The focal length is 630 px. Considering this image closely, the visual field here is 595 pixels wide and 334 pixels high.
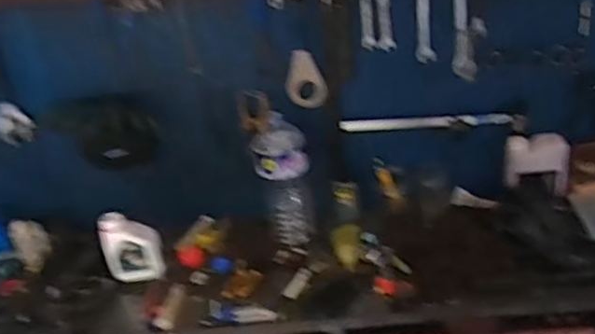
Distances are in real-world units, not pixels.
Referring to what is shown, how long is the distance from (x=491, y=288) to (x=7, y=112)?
1.107 m

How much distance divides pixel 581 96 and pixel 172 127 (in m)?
0.940

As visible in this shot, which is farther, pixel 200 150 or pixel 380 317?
pixel 200 150

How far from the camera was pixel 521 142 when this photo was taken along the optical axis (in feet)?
4.429

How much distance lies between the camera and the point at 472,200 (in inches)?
55.10

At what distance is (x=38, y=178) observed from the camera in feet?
5.045

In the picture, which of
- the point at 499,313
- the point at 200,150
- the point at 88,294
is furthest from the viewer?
the point at 200,150

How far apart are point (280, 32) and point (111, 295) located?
63.7 cm

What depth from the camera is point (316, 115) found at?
140.9cm

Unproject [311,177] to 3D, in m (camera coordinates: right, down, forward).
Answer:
(0.034, 0.025, 1.443)

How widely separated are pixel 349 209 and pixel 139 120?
1.622 ft

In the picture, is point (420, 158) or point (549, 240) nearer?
point (549, 240)

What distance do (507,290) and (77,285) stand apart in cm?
86.6

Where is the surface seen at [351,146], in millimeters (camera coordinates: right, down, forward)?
(124, -47, 1416)

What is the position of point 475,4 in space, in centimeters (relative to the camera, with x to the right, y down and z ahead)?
(36.3, -33.4, 124.6)

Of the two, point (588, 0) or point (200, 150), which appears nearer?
point (588, 0)

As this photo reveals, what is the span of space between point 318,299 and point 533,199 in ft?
1.666

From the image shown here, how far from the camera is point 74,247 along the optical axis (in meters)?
1.576

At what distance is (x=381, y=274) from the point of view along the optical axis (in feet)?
4.151

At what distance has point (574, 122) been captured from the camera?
1.362 meters

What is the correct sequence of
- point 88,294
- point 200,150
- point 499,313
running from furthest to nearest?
point 200,150
point 88,294
point 499,313

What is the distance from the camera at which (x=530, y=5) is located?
122.3cm

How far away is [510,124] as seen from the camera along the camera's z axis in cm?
135.0
